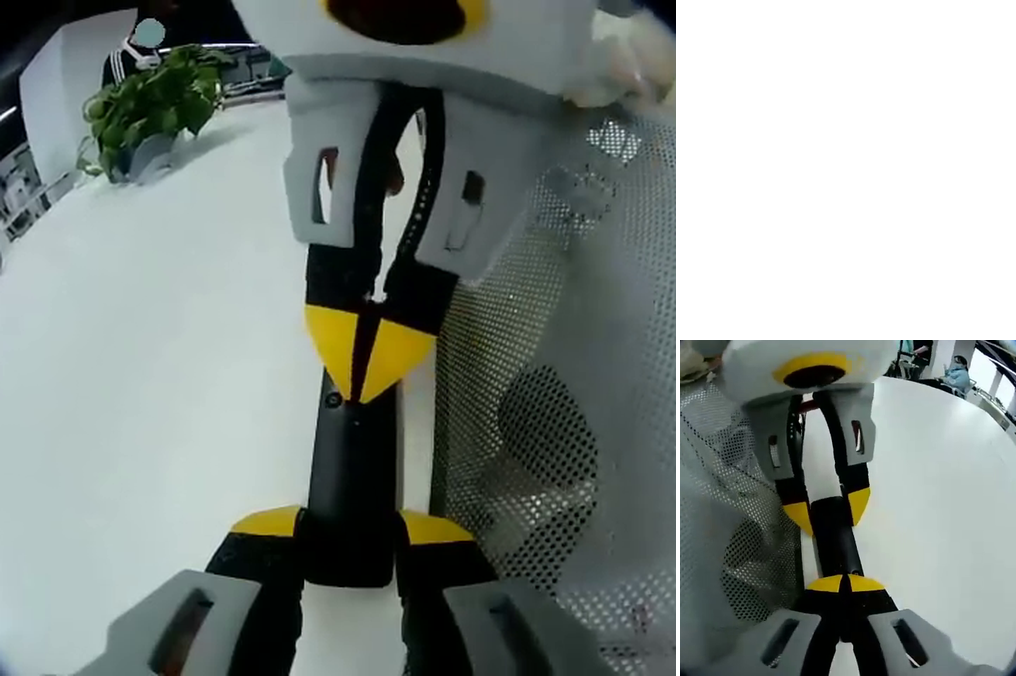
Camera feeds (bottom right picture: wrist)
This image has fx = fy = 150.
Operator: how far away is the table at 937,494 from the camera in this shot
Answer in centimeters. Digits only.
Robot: 18.7
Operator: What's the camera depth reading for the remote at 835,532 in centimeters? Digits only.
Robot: 14.4
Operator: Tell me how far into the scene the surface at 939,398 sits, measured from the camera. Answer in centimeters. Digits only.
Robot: 40.2
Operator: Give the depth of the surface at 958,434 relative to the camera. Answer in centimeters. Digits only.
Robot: 27.3
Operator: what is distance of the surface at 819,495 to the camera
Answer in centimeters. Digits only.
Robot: 17.9
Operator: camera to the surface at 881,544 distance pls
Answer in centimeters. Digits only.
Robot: 15.6
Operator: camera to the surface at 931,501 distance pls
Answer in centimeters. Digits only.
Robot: 18.1
